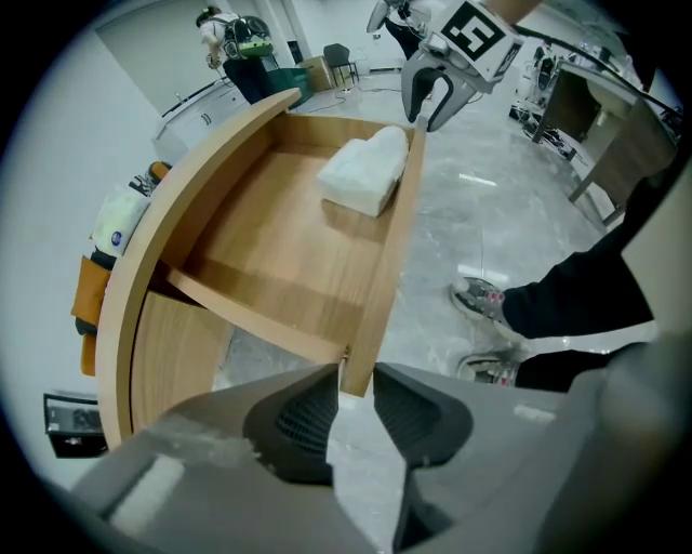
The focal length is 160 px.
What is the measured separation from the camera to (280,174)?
23.9cm

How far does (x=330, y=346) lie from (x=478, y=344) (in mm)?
480

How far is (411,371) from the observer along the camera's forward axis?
0.09 m

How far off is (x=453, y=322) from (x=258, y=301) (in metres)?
0.48

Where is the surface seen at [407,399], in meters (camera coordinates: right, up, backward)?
(0.028, -0.059, -0.069)

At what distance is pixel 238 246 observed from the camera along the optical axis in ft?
0.65

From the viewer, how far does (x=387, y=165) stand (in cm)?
17.5

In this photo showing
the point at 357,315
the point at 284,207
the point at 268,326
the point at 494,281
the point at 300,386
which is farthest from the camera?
the point at 494,281

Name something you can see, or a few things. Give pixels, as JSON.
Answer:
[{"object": "wooden coffee table", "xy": [140, 282]}]

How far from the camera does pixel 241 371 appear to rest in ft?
1.55

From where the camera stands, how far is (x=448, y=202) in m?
0.55

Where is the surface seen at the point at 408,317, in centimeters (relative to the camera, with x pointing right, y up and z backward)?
(16.7, -10.4, -44.8)

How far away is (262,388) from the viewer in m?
0.06

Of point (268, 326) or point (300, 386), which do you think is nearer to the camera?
point (300, 386)

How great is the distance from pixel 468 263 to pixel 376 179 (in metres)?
0.46

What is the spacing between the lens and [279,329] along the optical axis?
0.412 ft

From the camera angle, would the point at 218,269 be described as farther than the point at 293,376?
Yes

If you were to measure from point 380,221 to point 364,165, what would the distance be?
74mm
